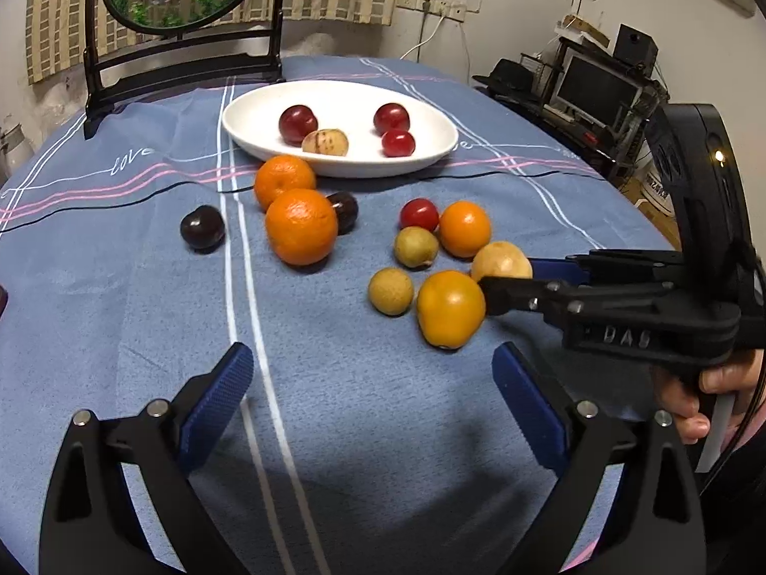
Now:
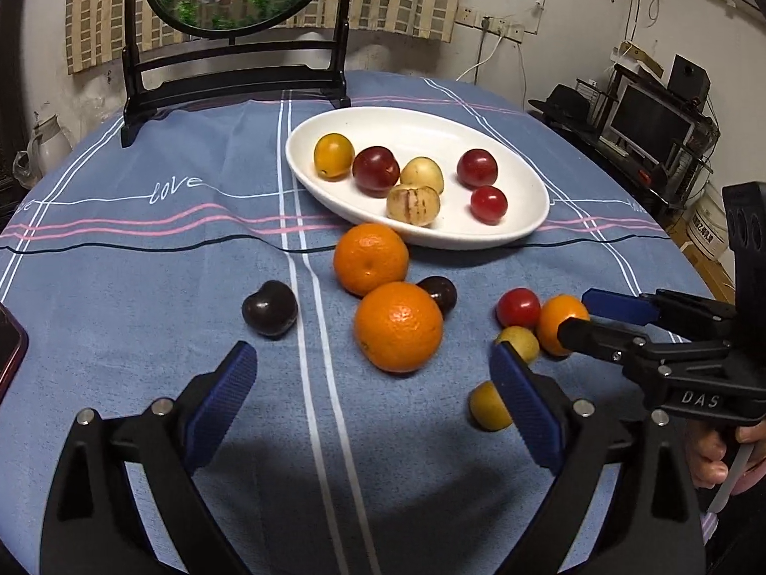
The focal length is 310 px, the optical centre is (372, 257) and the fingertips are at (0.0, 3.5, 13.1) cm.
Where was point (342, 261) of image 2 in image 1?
[259, 185]
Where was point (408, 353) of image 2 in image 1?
[304, 237]
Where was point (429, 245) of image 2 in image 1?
[338, 175]
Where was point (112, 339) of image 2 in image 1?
[78, 272]
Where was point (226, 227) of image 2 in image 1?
[172, 178]
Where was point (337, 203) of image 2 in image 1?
[258, 145]
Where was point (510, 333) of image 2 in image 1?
[406, 232]
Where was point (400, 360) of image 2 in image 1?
[299, 246]
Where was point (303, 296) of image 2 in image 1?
[230, 218]
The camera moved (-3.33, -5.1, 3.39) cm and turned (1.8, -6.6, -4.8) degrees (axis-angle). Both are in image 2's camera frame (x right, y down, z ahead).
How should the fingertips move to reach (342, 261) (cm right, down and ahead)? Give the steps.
In image 1: (259, 185)
Lens distortion: too large to triangulate
Depth by eye ~ 17.5 cm
Right of the camera = (x - centre x) * depth / focal length = (342 - 372) * 17.5 / 310 = -1.7 cm
Down from the camera = (y - centre y) * depth / focal length = (261 - 257) * 17.5 / 310 = 0.2 cm
Offset = (right, down, depth) - fingertips = (-1.7, 0.2, 17.5) - (0.0, 3.5, 13.1) = (-1.7, -3.3, 4.4) cm
Between the fingers? no
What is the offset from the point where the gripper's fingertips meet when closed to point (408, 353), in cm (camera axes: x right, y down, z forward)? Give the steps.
In image 1: (304, 237)
Lens distortion: small
Without the rotation = (304, 237) rotated by (-1.8, 6.6, 4.8) degrees = (342, 243)
Shift in y = 243 - 353 = -110 px
Pixels from centre = 243 - 257 = -14 px
Depth = (focal length * move down - pixels from centre * move ahead) / shift = (310 * (-5.1) - (-14) * 3.39) / (-110) = (-1581 - (-47.46)) / (-110) = -1533.54 / (-110) = 13.9 cm
Right of the camera ~ 1.7 cm
Down from the camera ~ 4.5 cm
Offset = (right, down, depth) - fingertips = (1.7, 4.5, 13.9) - (0.0, 3.5, 13.1) = (1.7, 1.0, 0.8) cm
Between the fingers? maybe
